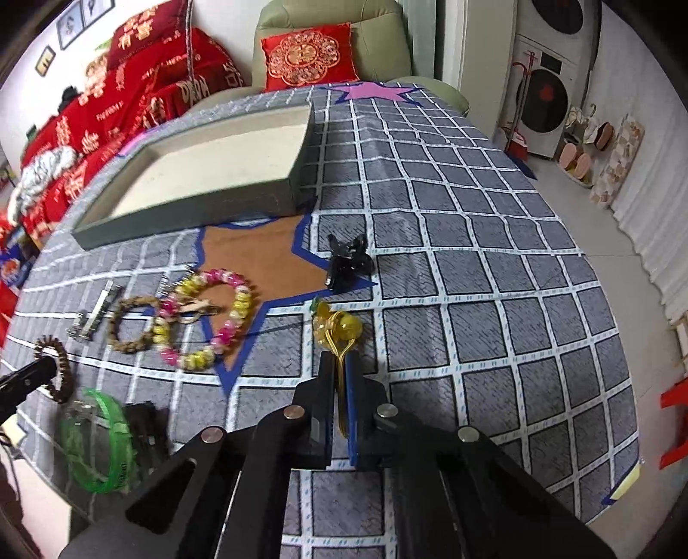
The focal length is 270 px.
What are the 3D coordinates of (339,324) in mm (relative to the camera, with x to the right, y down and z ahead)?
(1, 16, 134)

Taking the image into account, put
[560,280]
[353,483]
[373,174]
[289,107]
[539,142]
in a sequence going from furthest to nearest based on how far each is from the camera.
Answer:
[539,142] > [289,107] > [373,174] > [560,280] > [353,483]

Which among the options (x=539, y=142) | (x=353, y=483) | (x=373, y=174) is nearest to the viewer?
(x=353, y=483)

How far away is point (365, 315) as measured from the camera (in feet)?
0.48

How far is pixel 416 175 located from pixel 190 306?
218mm

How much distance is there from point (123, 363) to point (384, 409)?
17.6cm

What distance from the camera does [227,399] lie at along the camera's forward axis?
12.5cm

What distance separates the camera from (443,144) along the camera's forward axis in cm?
26.5

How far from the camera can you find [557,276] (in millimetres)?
151

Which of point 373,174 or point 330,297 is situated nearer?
point 330,297

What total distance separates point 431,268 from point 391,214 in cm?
5.6

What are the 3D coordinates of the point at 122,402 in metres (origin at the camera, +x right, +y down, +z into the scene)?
(-0.141, 0.072, 0.120)

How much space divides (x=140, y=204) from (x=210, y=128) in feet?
0.51

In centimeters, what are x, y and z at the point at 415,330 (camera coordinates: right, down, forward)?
(4.3, 2.0, 13.9)

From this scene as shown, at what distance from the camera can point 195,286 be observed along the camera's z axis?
16.2cm

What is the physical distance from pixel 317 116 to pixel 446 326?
1.139 feet

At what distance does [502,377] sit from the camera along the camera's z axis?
0.12 m

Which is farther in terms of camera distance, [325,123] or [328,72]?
[328,72]

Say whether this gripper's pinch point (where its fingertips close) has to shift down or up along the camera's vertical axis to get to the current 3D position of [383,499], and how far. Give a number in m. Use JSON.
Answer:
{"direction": "down", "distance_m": 0.059}

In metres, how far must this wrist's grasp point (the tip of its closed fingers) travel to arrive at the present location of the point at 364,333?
0.02

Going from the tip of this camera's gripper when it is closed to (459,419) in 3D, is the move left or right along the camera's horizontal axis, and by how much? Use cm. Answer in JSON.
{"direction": "right", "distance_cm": 6.0}

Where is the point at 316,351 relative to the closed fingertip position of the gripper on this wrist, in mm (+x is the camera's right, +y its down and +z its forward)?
(-12, -6, 8)

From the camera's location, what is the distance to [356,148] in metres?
0.26

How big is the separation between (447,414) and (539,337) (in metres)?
0.08

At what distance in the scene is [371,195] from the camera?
0.21m

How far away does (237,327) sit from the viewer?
0.472 ft
